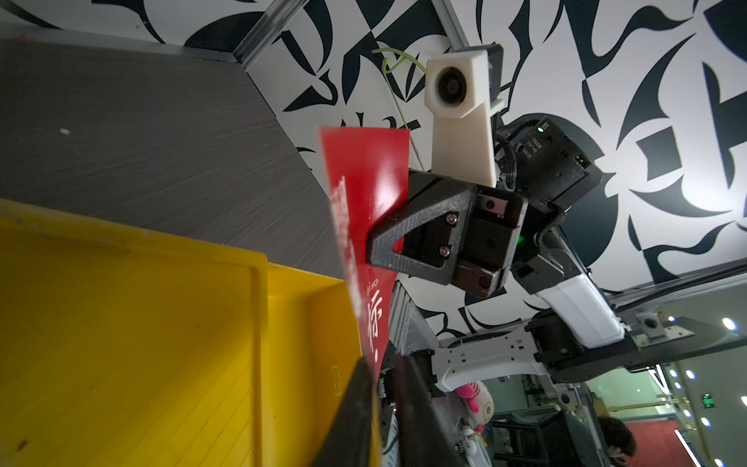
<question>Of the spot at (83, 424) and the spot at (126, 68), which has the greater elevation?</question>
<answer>spot at (83, 424)</answer>
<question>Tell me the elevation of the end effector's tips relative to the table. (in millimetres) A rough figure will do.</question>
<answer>332</answer>
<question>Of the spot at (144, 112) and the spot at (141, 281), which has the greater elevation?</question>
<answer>spot at (141, 281)</answer>
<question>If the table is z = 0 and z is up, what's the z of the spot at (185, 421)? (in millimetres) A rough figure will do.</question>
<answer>220</answer>
